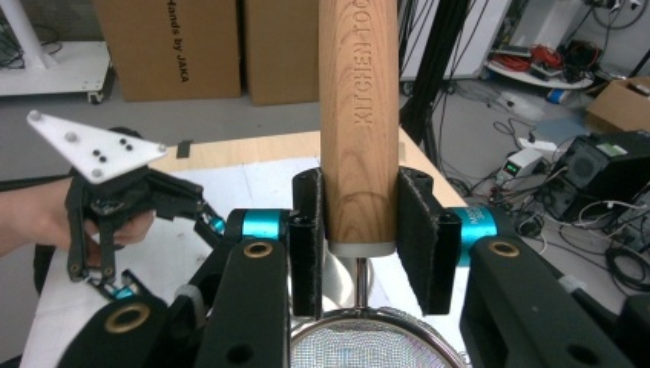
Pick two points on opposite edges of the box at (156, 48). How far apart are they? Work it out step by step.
True span ≈ 60.5 cm
Opposite edges: (110, 51), (238, 45)
Span in pixels = √((238 - 110)² + (51 - 45)²) = 128 px
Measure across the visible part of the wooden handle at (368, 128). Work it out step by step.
True span ≈ 2.3 cm
Opposite edges: (322, 128), (397, 128)
Span in pixels = 397 - 322 = 75 px
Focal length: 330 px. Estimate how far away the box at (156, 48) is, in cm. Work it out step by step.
Distance from the camera = focal length · true span / span in pixels = 330 · 60.5 / 128 = 156.0 cm
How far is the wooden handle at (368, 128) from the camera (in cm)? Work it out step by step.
Distance from the camera = focal length · true span / span in pixels = 330 · 2.3 / 75 = 10.1 cm
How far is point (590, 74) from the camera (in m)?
2.70
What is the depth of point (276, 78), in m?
1.83
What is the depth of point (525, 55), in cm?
259.1
